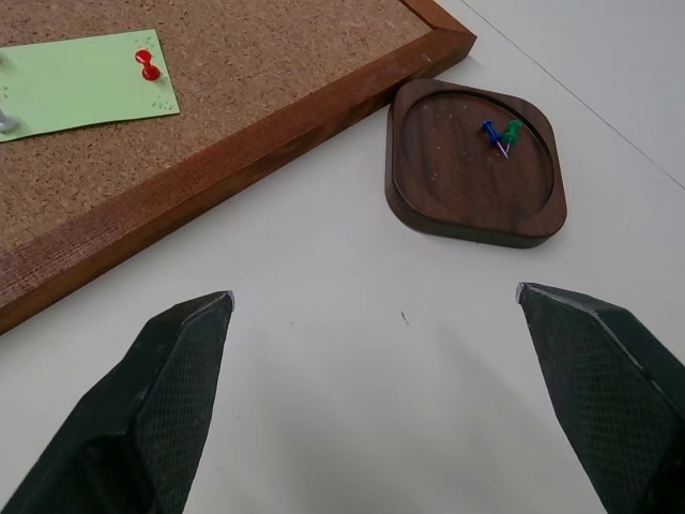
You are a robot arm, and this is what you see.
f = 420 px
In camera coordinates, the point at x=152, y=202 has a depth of 16.6 cm.
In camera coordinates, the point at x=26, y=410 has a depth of 13.8 cm.
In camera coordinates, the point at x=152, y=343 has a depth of 7.0 cm.
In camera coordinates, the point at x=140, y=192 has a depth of 16.6 cm.
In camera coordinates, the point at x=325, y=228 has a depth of 19.0 cm.
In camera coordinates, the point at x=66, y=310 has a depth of 15.2 cm.
